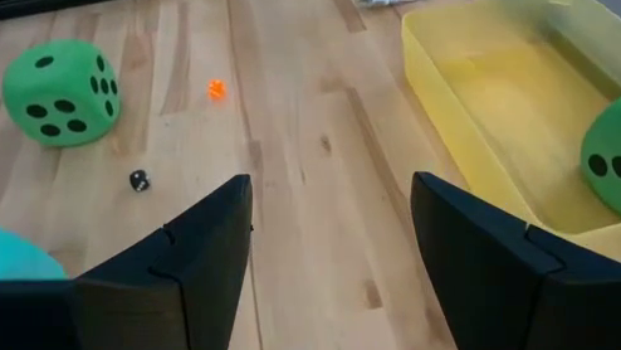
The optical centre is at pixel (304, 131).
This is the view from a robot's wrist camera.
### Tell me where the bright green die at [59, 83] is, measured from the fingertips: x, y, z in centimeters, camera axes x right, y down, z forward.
[-22.8, -5.8, 25.4]

